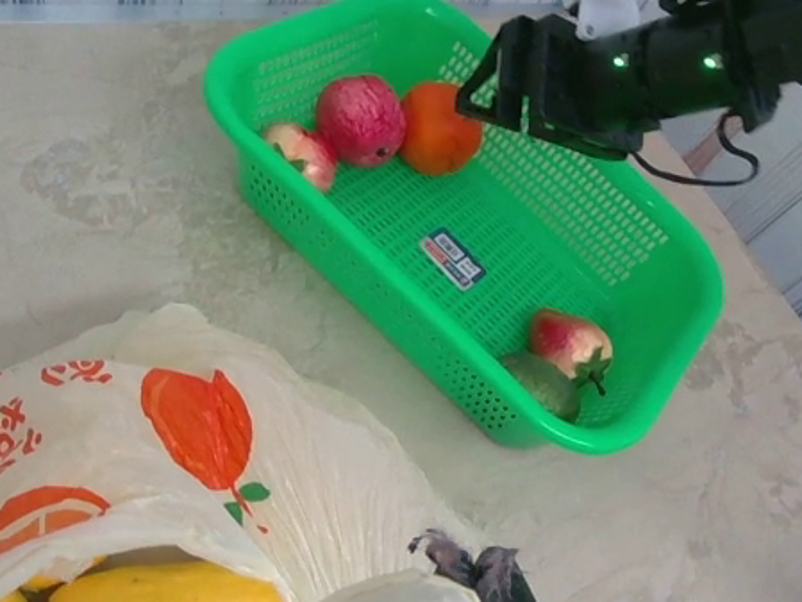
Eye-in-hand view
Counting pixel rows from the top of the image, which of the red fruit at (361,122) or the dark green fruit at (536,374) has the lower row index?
The red fruit.
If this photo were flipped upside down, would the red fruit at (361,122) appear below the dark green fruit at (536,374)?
Yes.
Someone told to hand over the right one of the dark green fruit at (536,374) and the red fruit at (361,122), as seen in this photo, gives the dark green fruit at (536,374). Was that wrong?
No.
